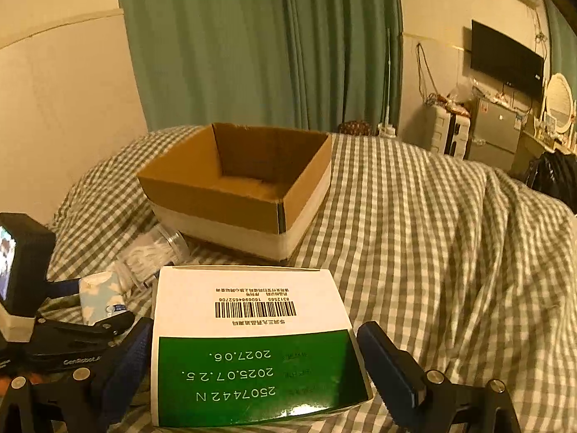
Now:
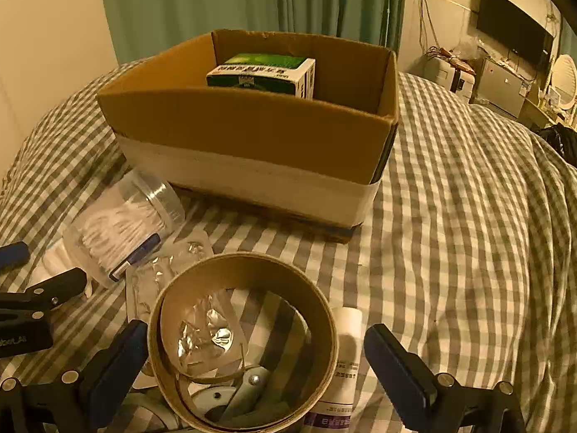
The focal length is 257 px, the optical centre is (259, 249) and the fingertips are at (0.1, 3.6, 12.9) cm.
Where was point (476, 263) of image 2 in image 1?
[381, 284]
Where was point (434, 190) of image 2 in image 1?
[360, 235]
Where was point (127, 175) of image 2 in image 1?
[155, 226]
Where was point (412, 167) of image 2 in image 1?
[347, 219]
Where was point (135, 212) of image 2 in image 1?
[160, 249]
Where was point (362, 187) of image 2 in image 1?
[276, 236]
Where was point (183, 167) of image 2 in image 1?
[187, 224]
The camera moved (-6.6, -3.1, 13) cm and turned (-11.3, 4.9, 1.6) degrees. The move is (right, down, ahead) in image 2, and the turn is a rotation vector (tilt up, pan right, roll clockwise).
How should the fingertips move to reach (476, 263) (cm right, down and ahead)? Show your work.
In image 1: (381, 284)
Lens distortion: too large to triangulate
Depth by eye ≈ 16.2 cm
Right of the camera ≈ 18.7 cm
Down from the camera ≈ 1.2 cm
From the fingertips = (right, down, depth) - fingertips = (18.7, 1.2, 16.2) - (0.1, 3.6, 12.9) = (18.6, -2.4, 3.3) cm
Between the fingers? no
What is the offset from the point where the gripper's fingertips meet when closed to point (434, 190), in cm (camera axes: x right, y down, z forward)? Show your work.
In image 1: (360, 235)
Lens distortion: too large to triangulate
Depth by eye ≈ 21.1 cm
Right of the camera ≈ 17.8 cm
Down from the camera ≈ -6.0 cm
From the fingertips = (right, down, depth) - fingertips = (17.8, -6.0, 21.1) - (0.1, 3.6, 12.9) = (17.7, -9.6, 8.2) cm
Between the fingers? no
